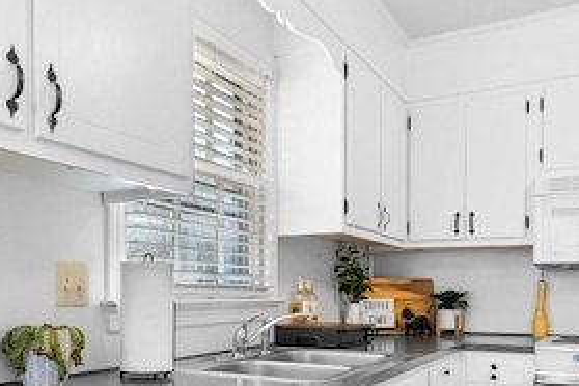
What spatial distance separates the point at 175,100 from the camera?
5.40ft

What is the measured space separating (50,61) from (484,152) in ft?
9.04

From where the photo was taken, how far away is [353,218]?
9.44ft

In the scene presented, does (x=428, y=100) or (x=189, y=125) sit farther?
(x=428, y=100)

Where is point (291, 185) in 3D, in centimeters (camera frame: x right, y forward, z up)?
(0, 289, 2)

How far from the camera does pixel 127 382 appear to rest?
5.28 feet

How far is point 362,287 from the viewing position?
3.31 m

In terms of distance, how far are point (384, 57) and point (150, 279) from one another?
2145mm

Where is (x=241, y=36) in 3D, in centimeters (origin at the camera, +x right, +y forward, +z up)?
(-21, 273, 62)

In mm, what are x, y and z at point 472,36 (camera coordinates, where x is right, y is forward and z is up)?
(952, 3716, 807)

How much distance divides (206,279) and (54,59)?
1.30m

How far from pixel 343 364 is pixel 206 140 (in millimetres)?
1007

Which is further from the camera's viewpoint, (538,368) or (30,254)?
(538,368)

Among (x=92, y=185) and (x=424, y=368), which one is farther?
(x=424, y=368)

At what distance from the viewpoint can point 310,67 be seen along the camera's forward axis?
9.56 feet

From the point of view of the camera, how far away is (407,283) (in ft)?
11.6

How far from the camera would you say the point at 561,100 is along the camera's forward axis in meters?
3.47

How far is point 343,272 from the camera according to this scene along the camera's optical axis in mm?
3340

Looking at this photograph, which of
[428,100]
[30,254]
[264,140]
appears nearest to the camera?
[30,254]

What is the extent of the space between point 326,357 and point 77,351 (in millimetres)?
1186

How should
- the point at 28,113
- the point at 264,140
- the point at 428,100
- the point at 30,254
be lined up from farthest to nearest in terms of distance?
the point at 428,100, the point at 264,140, the point at 30,254, the point at 28,113

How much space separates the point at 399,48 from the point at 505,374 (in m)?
1.81

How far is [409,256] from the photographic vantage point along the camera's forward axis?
3942 mm
